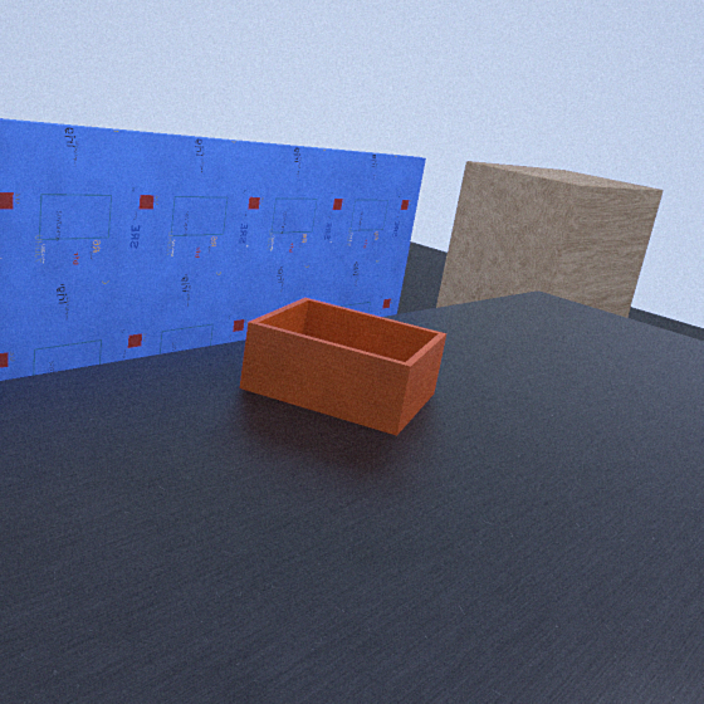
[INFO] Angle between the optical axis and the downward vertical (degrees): 72 deg
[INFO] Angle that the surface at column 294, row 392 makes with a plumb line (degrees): 0 deg
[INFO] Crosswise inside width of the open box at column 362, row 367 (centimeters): 13.0 cm
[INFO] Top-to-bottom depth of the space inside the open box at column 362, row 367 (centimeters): 6.5 cm
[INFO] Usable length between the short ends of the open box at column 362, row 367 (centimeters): 15.9 cm
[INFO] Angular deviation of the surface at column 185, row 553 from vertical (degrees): 90 deg
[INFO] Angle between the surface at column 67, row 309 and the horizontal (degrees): 90 deg
